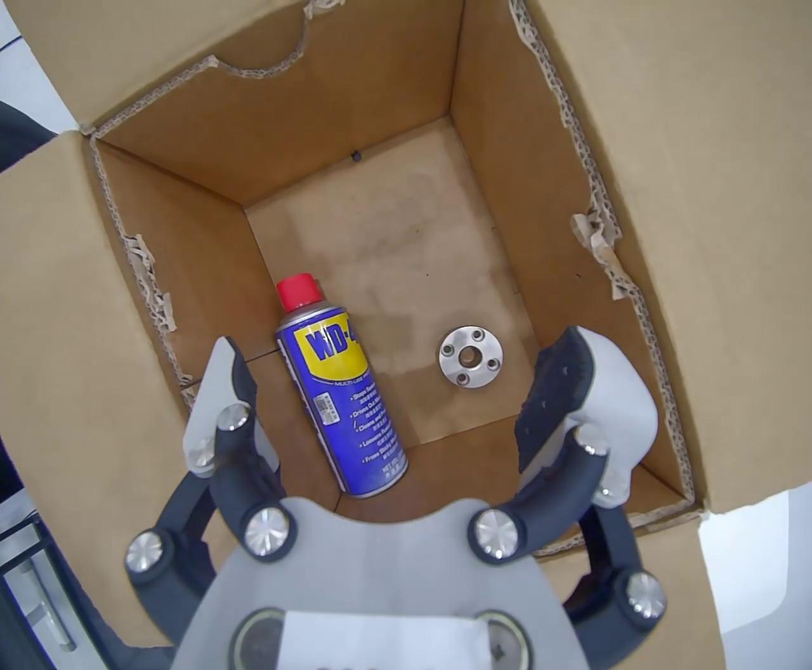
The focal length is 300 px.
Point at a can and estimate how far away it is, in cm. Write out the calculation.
Pixel: (344, 393)
Opposite edges: (290, 276), (382, 492)
Span in the image = sqrt((382 - 290)**2 + (492 - 276)**2) = 235 px
Real span ~ 19.8 cm
Distance = focal length * real span / span in the image = 300 * 19.8 / 235 = 25.3 cm
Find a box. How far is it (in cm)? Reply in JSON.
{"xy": [354, 125], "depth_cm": 23.8}
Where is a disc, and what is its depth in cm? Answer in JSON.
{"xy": [471, 356], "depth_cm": 28.2}
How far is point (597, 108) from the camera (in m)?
0.12
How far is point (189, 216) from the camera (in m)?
0.21
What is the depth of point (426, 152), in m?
0.28
